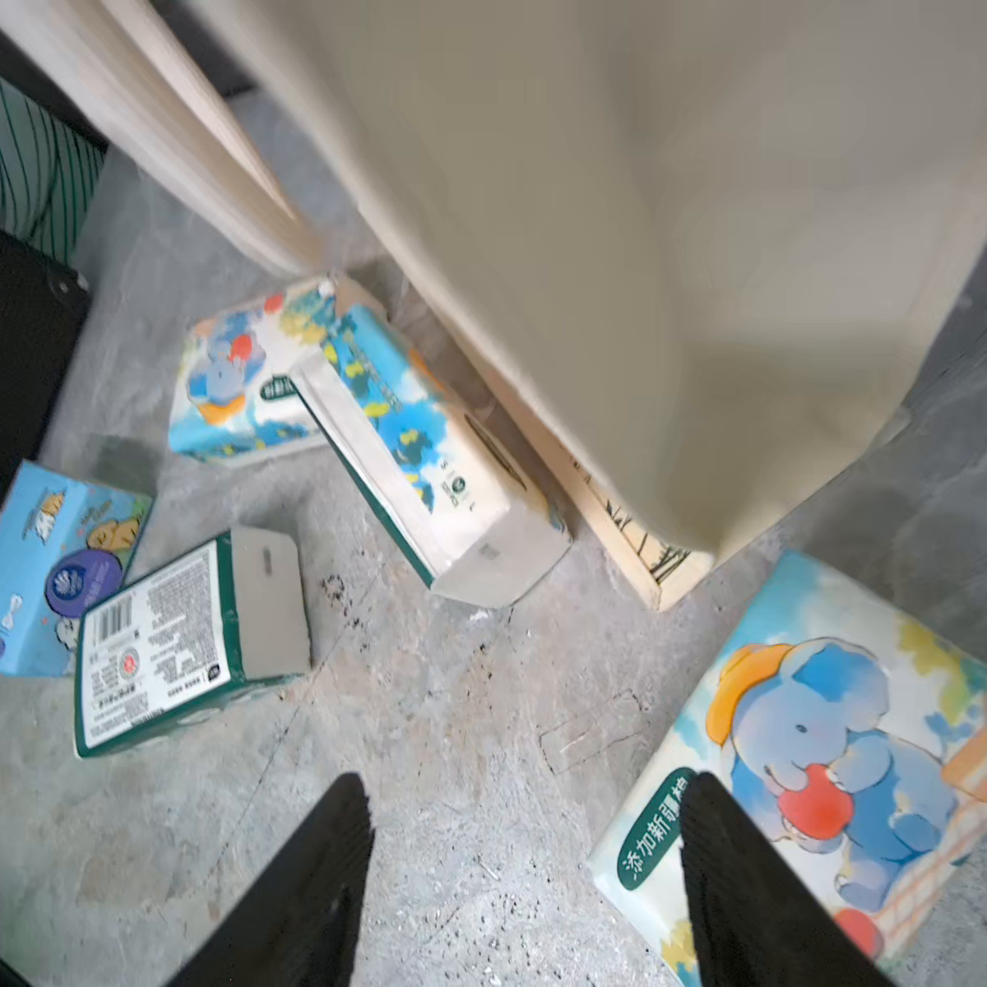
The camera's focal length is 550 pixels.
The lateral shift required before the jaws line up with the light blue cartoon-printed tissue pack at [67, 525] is 31.9 centimeters left.
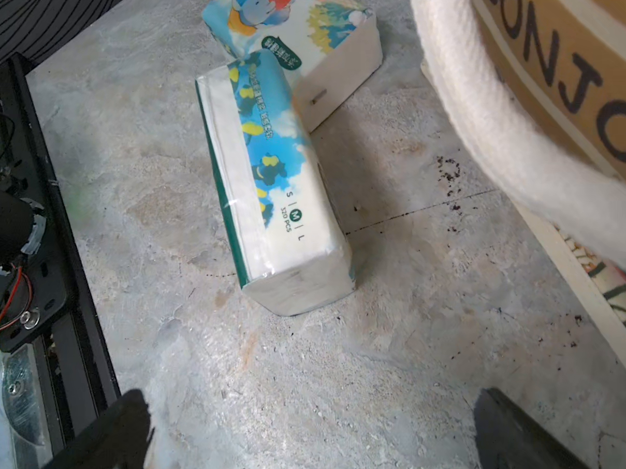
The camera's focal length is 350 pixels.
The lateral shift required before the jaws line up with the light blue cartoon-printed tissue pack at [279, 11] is 2.3 centimeters left.
